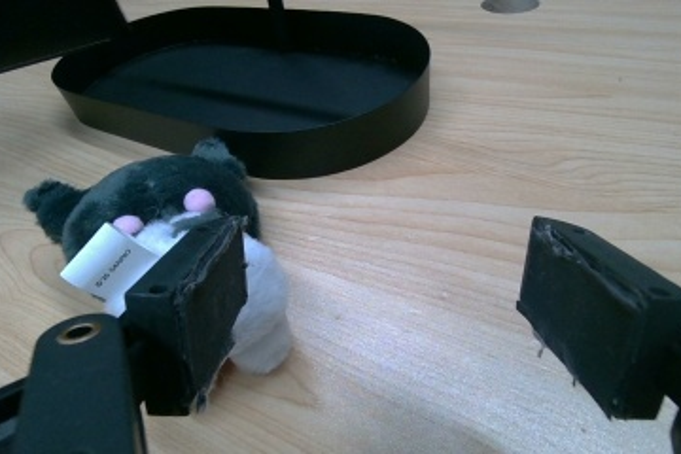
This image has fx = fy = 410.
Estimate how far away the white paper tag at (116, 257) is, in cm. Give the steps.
Actual size ≈ 1.8 cm
Edges: (86, 291), (133, 239)
Size in the image = √((133 - 86)² + (291 - 239)²) = 70 px
Distance = focal length · actual size / size in the image = 410 · 1.8 / 70 = 10.5 cm
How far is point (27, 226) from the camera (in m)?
0.222
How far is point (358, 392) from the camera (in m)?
0.135
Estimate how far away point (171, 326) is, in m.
0.065
